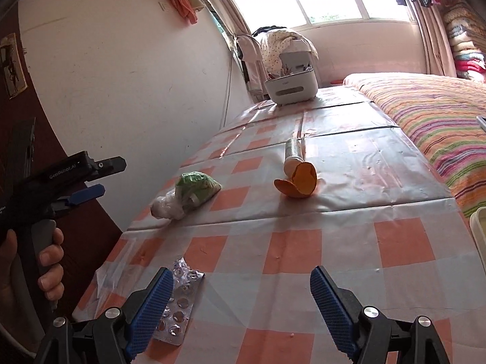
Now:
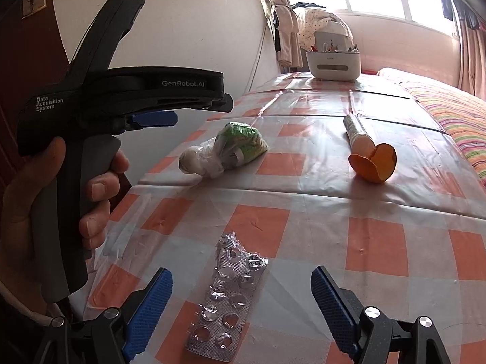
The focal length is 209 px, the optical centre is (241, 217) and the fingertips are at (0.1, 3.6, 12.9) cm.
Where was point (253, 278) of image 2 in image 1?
[192, 286]
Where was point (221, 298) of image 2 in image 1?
[172, 301]
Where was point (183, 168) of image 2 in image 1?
[154, 215]
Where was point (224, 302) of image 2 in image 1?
[173, 304]
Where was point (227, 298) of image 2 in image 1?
[175, 300]
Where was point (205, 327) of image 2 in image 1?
[161, 320]
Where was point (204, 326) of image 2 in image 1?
[161, 320]
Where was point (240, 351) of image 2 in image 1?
[186, 337]
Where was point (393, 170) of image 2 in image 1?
[315, 183]
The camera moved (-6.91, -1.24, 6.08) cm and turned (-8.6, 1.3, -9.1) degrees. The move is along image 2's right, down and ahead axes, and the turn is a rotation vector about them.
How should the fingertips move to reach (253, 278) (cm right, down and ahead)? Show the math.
Same point in image 1: (192, 286)
Lens distortion: small
With the camera's turn undone = (192, 286) rotated by (8.6, -1.3, 9.1) degrees = (181, 244)
Shift in x = 181 − 253 = -72 px
Pixels from centre = 181 − 241 = -60 px
Depth = (focal length × move right − pixels from centre × move ahead) ÷ shift = (209 × (-6.91) − (-60) × 6.08) ÷ (-72) = (-1444.19 − (-364.8)) ÷ (-72) = -1079.39 ÷ (-72) = 15.0 cm
Right of the camera ≈ 1.0 cm
Down from the camera ≈ 4.5 cm
Offset = (right, down, depth) − fingertips = (1.0, 4.5, 15.0) − (0.1, 3.6, 12.9) = (0.9, 0.9, 2.1) cm
Between the fingers? no
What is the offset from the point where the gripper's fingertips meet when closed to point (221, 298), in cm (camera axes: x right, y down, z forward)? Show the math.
Same point in image 1: (172, 301)
Lens distortion: too large to triangulate
Depth ≈ 13.6 cm
Right of the camera ≈ -1.3 cm
Down from the camera ≈ 5.6 cm
Offset = (right, down, depth) − fingertips = (-1.3, 5.6, 13.6) − (0.1, 3.6, 12.9) = (-1.4, 2.0, 0.7) cm
Between the fingers? no
